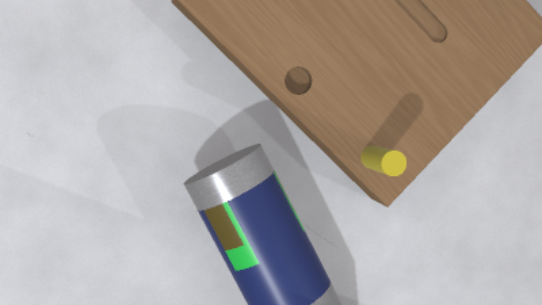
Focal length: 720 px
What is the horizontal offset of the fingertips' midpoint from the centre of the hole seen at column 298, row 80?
~6.5 cm
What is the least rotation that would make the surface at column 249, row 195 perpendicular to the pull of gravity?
~12 degrees
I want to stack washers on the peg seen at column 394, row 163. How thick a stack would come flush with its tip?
~3.8 cm
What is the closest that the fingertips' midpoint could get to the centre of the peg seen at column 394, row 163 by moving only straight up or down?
~8.3 cm
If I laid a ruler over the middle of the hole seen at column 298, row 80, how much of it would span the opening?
~1.4 cm
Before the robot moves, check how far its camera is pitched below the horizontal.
~81 degrees
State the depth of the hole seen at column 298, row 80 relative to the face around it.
~0.8 cm
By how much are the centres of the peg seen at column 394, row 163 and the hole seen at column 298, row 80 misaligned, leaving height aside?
~5.4 cm
